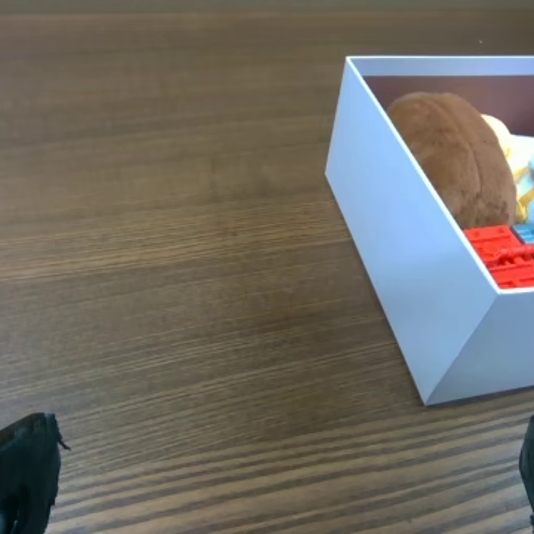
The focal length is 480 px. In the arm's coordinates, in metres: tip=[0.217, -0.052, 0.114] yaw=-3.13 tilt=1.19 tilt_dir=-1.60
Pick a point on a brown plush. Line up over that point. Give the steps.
Brown plush: pixel (448, 135)
Going straight down, the gripper lands: below the picture
Error right in the picture ≈ 0.089 m
Error up in the picture ≈ 0.190 m
Picture right, in the arm's axes = (cos(yaw), sin(yaw)) = (cos(-3.13), sin(-3.13)) = (-1.000, -0.012)
Picture up, in the arm's axes = (-sin(yaw), cos(yaw)) = (0.012, -1.000)
Move = error right · picture right + error up · picture up = 0.089 · (-1.000, -0.012) + 0.190 · (0.012, -1.000) = (-0.087, -0.191) m
Goal = tip + move = (0.217, -0.052) + (-0.087, -0.191) = (0.130, -0.243) m
Length of the move = √((-0.087)² + (-0.191)²) = 0.210 m
Already lined up (within 0.02 m)? 0.210 ≥ 0.02, so no
